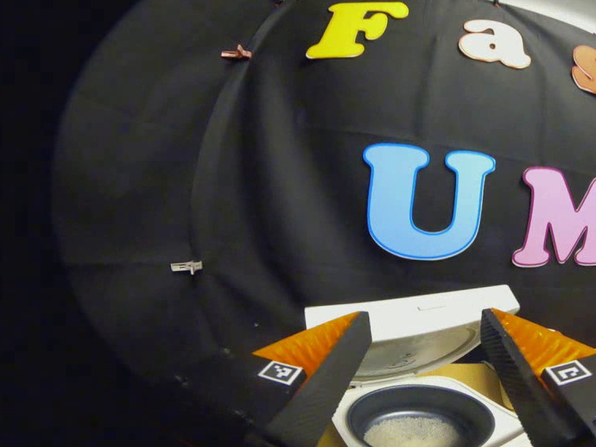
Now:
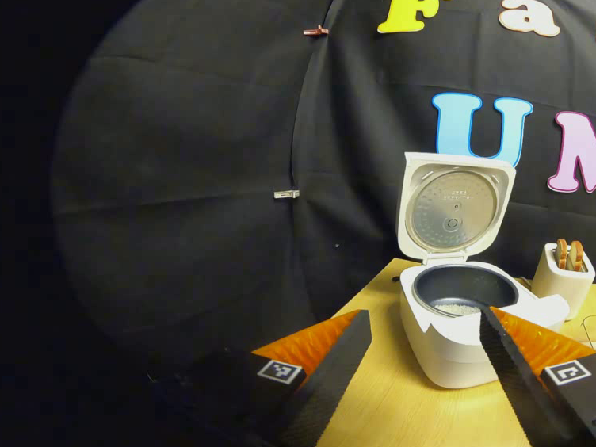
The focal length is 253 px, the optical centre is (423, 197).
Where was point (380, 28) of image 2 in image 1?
[309, 51]
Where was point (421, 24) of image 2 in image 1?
[360, 49]
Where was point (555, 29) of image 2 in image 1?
[526, 59]
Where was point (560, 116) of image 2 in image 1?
[529, 174]
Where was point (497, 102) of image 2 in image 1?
[450, 157]
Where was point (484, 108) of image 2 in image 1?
[432, 165]
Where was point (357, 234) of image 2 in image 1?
[272, 318]
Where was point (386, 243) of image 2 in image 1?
hidden
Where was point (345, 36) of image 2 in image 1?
[266, 61]
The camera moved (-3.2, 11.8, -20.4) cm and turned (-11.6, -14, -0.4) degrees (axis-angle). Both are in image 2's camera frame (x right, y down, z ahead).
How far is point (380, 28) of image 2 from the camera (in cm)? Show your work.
Same point in image 1: (309, 51)
Lens distortion: too large to triangulate
Depth by eye ≈ 74.9 cm
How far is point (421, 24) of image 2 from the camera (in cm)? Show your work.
Same point in image 1: (360, 49)
Lens distortion: too large to triangulate
Depth by eye ≈ 73.5 cm
